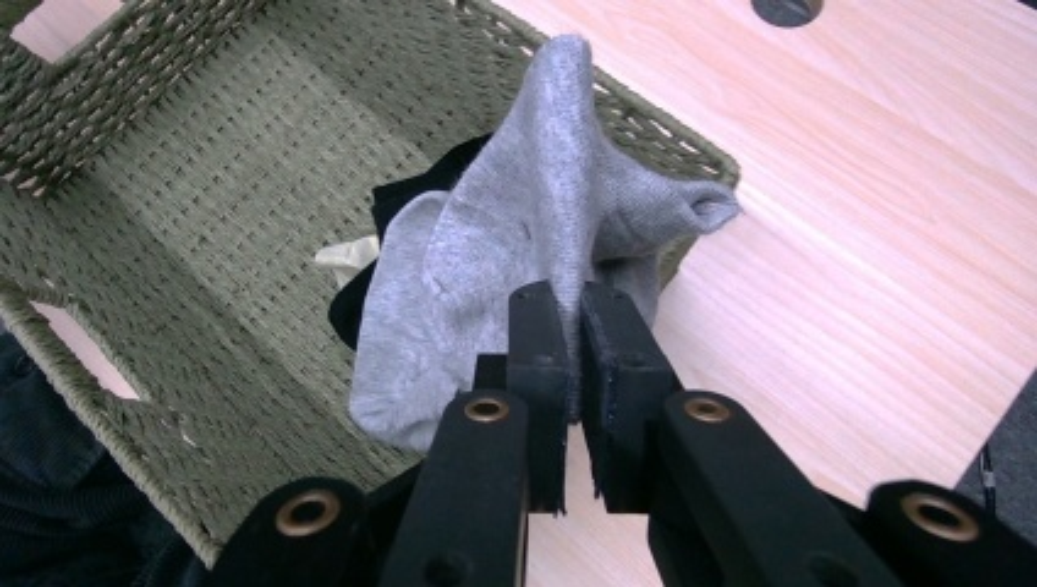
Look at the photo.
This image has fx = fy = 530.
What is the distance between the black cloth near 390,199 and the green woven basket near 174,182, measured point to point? 6.7 in
